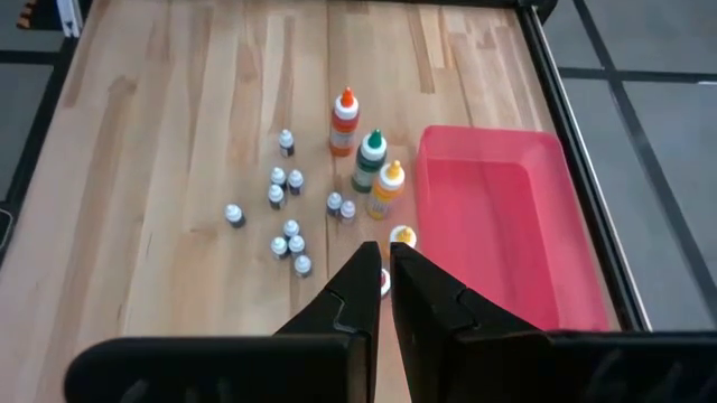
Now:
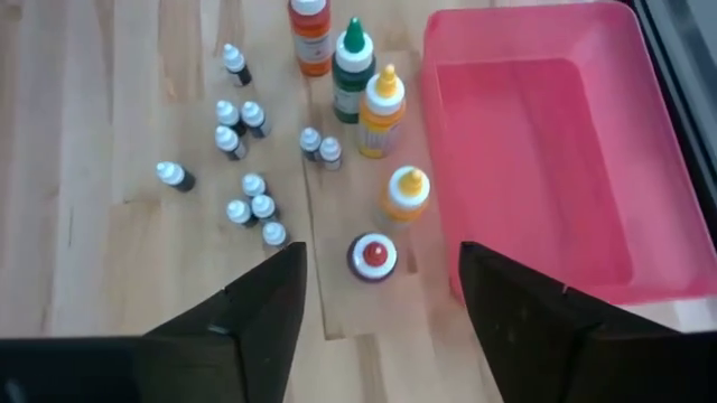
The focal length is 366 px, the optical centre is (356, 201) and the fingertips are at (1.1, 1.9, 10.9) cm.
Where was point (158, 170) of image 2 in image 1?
[227, 209]
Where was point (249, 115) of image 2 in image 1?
[294, 179]
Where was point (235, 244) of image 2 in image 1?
[269, 270]
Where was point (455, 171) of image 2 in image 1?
[435, 234]
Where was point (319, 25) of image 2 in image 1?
[350, 126]
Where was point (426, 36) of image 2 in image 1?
[421, 140]
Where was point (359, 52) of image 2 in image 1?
[377, 148]
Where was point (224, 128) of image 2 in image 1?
[277, 186]
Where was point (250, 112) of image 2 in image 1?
[295, 177]
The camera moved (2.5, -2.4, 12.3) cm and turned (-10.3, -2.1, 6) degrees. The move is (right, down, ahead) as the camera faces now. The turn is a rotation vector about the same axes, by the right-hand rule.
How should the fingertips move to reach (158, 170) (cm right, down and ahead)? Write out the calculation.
Match in image 1: (227, 209)
Lens distortion: small
Without the rotation = (227, 209) rotated by (10.3, 2.1, -6) degrees = (239, 156)
Shift in x = 239 − 158 = 81 px
Pixels from centre = 239 − 356 = -117 px
Depth = (focal length × move right − pixels from centre × move ahead) ÷ shift = (366 × 2.5 − (-117) × 12.3) ÷ 81 = (915 − (-1439.1)) ÷ 81 = 2354.1 ÷ 81 = 29.1 cm
Right of the camera ≈ -15.9 cm
Down from the camera ≈ -2.5 cm
Offset = (right, down, depth) − fingertips = (-15.9, -2.5, 29.1) − (1.1, 1.9, 10.9) = (-17.0, -4.4, 18.2) cm
Would the fingertips close on that exact spot? no
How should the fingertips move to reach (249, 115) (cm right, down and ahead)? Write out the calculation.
Match in image 1: (294, 179)
Lens distortion: small
Without the rotation = (294, 179) rotated by (10.3, 2.1, -6) degrees = (301, 118)
Shift in x = 301 − 249 = 52 px
Pixels from centre = 301 − 356 = -55 px
Depth = (focal length × move right − pixels from centre × move ahead) ÷ shift = (366 × 2.5 − (-55) × 12.3) ÷ 52 = (915 − (-676.5)) ÷ 52 = 1591.5 ÷ 52 = 30.6 cm
Right of the camera = (x − centre x) × depth ÷ focal length = (249 − 356) × 30.6 ÷ 366 = -8.9 cm
Down from the camera = (y − centre y) × depth ÷ focal length = (115 − 201) × 30.6 ÷ 366 = -7.2 cm
Offset = (right, down, depth) − fingertips = (-8.9, -7.2, 30.6) − (1.1, 1.9, 10.9) = (-10.0, -9.1, 19.7) cm
Would the fingertips close on that exact spot? no
